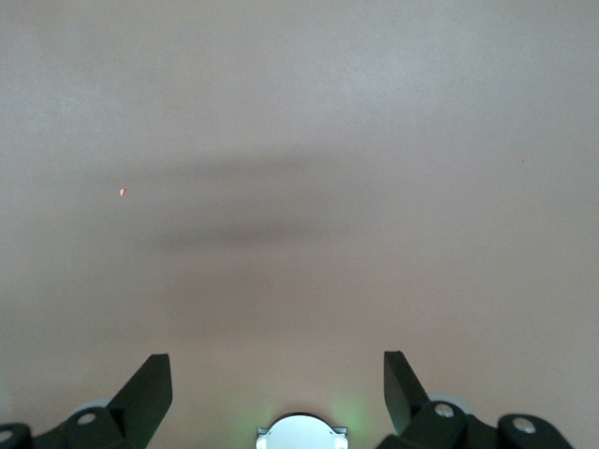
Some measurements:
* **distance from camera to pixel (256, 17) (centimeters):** 52.3
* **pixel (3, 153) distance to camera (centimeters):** 59.8
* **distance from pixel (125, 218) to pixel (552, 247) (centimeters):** 72.0
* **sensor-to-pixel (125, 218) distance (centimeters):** 61.9
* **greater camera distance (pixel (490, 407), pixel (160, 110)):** pixel (490, 407)
